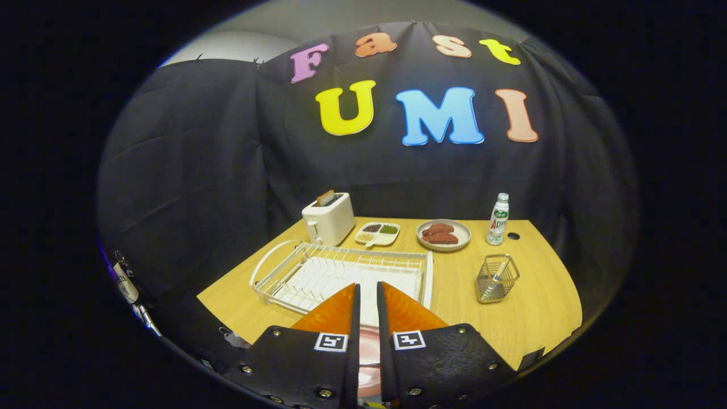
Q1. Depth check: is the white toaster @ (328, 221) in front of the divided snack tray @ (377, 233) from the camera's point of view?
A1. Yes.

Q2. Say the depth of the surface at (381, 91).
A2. 0.678 m.

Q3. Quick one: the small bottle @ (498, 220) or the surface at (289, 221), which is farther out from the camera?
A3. The surface at (289, 221).

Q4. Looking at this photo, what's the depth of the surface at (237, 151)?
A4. 0.809 m.

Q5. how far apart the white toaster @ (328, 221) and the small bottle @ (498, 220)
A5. 0.566 m.

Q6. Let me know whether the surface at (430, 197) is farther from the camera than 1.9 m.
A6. No.

